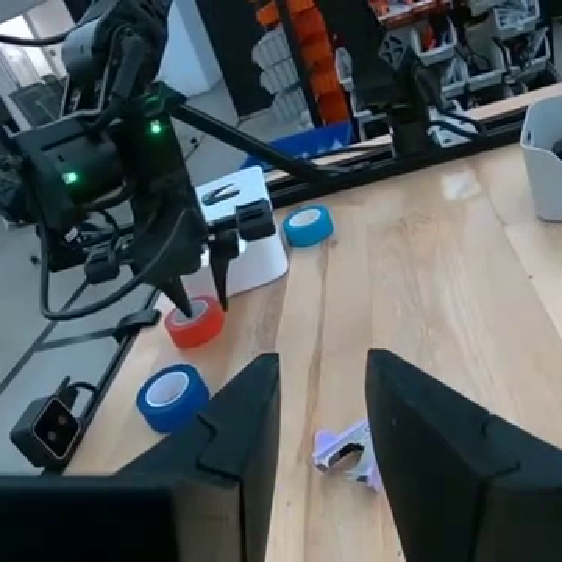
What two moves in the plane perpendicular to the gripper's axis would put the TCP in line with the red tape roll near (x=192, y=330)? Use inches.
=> left by 3.7 in, down by 6.9 in
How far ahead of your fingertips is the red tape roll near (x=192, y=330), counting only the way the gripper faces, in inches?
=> 14.9 in
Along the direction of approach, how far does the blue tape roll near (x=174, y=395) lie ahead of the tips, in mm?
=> 281 mm
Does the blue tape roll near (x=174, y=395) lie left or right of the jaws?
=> left
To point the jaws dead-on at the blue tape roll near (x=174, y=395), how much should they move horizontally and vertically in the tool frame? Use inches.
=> left by 3.8 in, down by 7.5 in
